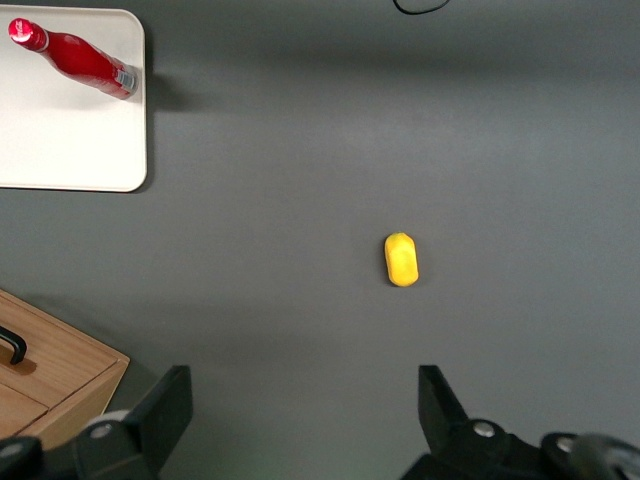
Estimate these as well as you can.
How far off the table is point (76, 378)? 4.0 inches
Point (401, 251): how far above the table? 1.8 inches
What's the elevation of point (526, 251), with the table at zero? 0.0 inches
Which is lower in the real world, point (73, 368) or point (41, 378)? Point (73, 368)
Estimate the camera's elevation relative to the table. 23.8 inches
